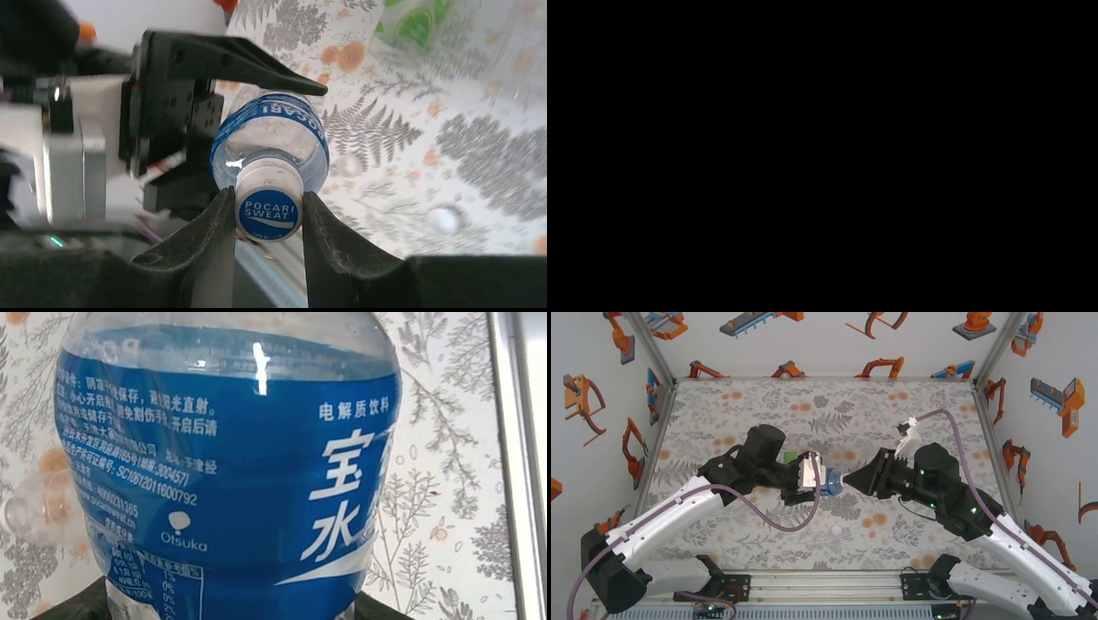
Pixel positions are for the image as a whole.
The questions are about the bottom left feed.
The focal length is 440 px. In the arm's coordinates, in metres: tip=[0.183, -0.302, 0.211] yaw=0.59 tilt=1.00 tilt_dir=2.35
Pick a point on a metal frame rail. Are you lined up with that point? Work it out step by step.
Metal frame rail: pixel (528, 449)
Spot straight below the gripper: (227, 571)
Offset right in the picture ≈ 0.162 m
Offset up in the picture ≈ 0.084 m
Picture right, in the arm's axes = (cos(yaw), sin(yaw)) = (cos(0.59), sin(0.59)) = (0.831, 0.556)
Picture up, in the arm's axes = (-sin(yaw), cos(yaw)) = (-0.556, 0.831)
Move = offset right × picture right + offset up × picture up = 0.162 × (0.831, 0.556) + 0.084 × (-0.556, 0.831) = (0.088, 0.160) m
Target = tip + move = (0.183, -0.302) + (0.088, 0.160) = (0.271, -0.142) m
Length of the move = √(0.088² + 0.160²) = 0.183 m
Lined up (within 0.02 m)? 0.183 ≥ 0.02, so no
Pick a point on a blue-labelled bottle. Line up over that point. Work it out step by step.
Blue-labelled bottle: pixel (228, 460)
Spot straight below the gripper: (227, 571)
Offset right in the picture ≈ 0.027 m
Offset up in the picture ≈ 0.017 m
Picture right, in the arm's axes = (cos(yaw), sin(yaw)) = (cos(0.59), sin(0.59)) = (0.831, 0.556)
Picture up, in the arm's axes = (-sin(yaw), cos(yaw)) = (-0.556, 0.831)
Move = offset right × picture right + offset up × picture up = 0.027 × (0.831, 0.556) + 0.017 × (-0.556, 0.831) = (0.013, 0.029) m
Target = tip + move = (0.183, -0.302) + (0.013, 0.029) = (0.196, -0.273) m
Length of the move = √(0.013² + 0.029²) = 0.032 m
Already lined up (within 0.02 m)? 0.032 ≥ 0.02, so no
